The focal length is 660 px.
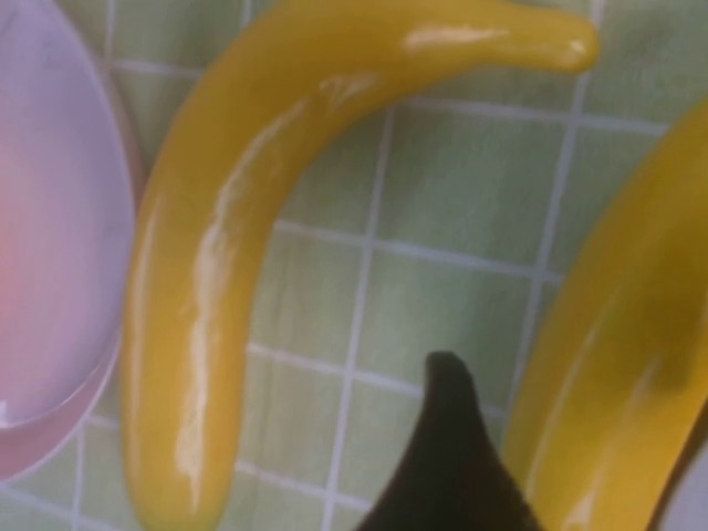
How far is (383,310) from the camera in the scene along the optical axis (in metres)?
0.20

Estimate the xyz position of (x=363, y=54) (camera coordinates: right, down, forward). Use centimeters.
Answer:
(0.5, -5.3, 16.1)

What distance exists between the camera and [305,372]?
0.21 meters

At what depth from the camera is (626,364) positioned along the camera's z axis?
5.92 inches

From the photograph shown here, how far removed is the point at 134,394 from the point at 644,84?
160mm

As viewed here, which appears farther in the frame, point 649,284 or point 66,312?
point 66,312

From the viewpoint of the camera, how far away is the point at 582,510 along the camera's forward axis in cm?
16.0

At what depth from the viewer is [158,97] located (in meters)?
0.21

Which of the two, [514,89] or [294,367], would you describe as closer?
[514,89]

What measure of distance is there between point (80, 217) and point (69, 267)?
18 millimetres

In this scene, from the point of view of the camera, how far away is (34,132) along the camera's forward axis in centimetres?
22.1

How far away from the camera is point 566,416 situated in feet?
0.51

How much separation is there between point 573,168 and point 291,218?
81mm

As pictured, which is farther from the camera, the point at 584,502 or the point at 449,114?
the point at 449,114

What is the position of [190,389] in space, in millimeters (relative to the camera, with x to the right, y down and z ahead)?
(-44, 34, 192)

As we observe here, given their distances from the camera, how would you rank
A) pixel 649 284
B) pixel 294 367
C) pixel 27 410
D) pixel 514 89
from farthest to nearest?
pixel 27 410, pixel 294 367, pixel 514 89, pixel 649 284

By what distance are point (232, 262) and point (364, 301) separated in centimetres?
4.2

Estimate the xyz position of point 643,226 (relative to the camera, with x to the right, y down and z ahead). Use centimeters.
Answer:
(6.6, -1.0, 14.8)

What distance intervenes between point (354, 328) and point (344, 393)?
2.2cm

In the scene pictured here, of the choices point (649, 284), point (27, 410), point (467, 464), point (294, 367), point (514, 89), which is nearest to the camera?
point (467, 464)

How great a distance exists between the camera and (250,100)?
168 mm

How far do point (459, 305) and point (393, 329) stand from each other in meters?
0.02

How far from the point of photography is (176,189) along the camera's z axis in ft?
0.58
